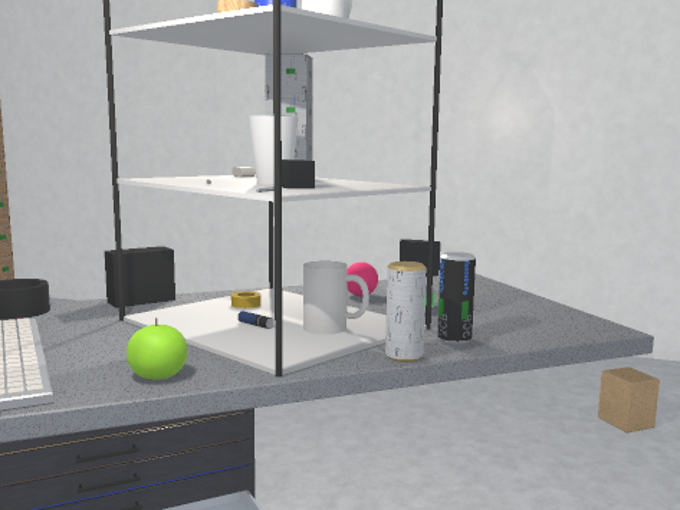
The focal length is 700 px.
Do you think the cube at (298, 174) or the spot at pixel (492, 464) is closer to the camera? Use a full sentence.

Measured from the camera, the closer of the cube at (298, 174) and the spot at pixel (492, 464) is the cube at (298, 174).

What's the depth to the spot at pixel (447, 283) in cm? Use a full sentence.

Looking through the camera, the spot at pixel (447, 283) is about 103.1 cm away.

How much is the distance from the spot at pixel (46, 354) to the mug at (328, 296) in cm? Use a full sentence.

The segment joining the spot at pixel (46, 354) and the mug at (328, 296) has a length of 40.1 cm.

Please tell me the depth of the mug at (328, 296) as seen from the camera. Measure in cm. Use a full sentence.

The mug at (328, 296) lies at roughly 105.9 cm from the camera.

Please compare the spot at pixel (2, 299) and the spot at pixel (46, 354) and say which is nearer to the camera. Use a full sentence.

From the camera's viewpoint, the closer of the spot at pixel (2, 299) and the spot at pixel (46, 354) is the spot at pixel (46, 354).

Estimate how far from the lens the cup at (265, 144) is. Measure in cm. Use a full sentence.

The estimated depth of the cup at (265, 144) from the camera is 104.7 cm.

